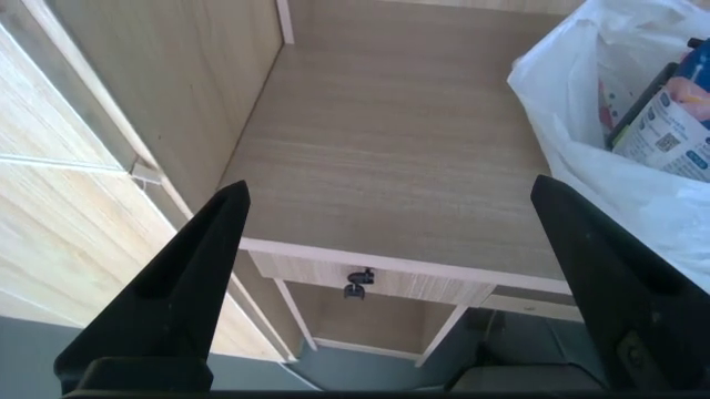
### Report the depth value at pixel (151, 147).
25.2 centimeters.

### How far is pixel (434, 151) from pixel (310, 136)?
13.6 centimeters.

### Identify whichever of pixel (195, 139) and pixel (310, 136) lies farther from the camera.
Pixel (310, 136).

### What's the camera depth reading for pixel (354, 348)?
83.4 centimeters.

